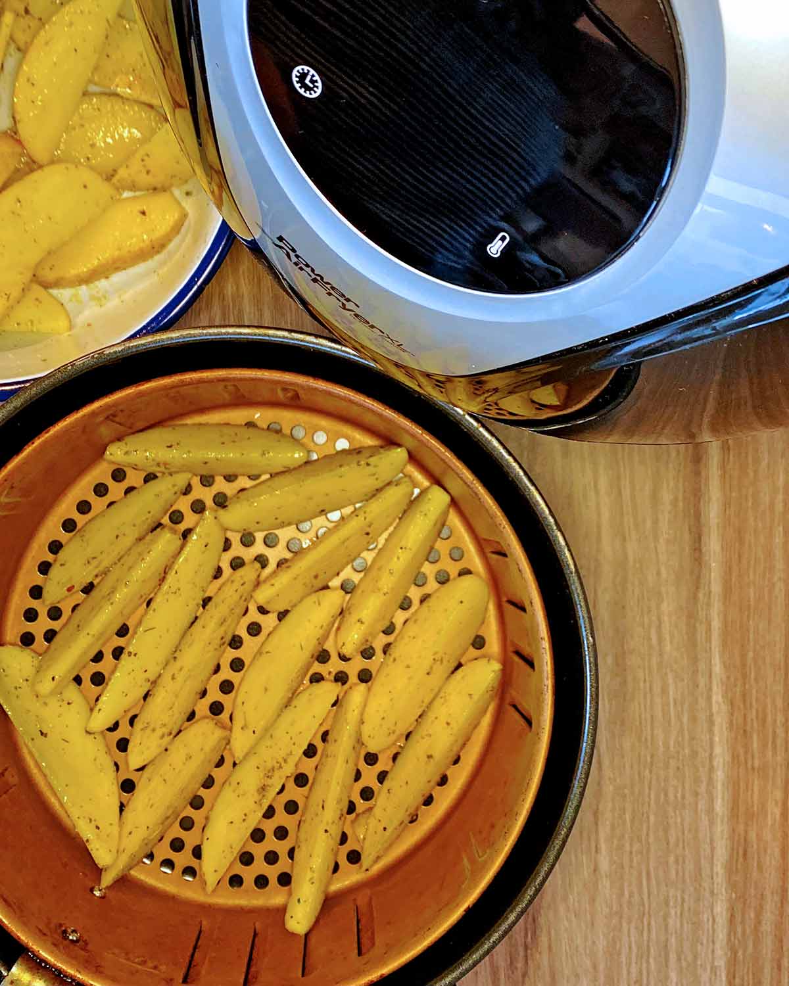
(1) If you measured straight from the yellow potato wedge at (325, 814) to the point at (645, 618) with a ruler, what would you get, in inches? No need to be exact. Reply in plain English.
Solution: The actual distance between the yellow potato wedge at (325, 814) and the point at (645, 618) is close to 5 inches.
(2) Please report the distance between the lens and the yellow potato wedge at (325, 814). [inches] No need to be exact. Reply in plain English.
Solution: The camera sees the yellow potato wedge at (325, 814) at a depth of 18 inches.
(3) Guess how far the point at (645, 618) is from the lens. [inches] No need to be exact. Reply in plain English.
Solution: The camera's distance to the point at (645, 618) comes out to 19 inches.
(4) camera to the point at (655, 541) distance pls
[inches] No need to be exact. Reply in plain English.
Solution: In this image, the depth of the point at (655, 541) is roughly 19 inches.
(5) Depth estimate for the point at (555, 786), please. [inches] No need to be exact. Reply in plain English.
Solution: The camera is separated from the point at (555, 786) by 18 inches.
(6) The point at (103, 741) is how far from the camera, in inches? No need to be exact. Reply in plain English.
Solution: The camera sees the point at (103, 741) at a depth of 19 inches.
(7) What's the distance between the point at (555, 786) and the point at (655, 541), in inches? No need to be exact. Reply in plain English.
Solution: The straight-line distance between the point at (555, 786) and the point at (655, 541) is 4 inches.
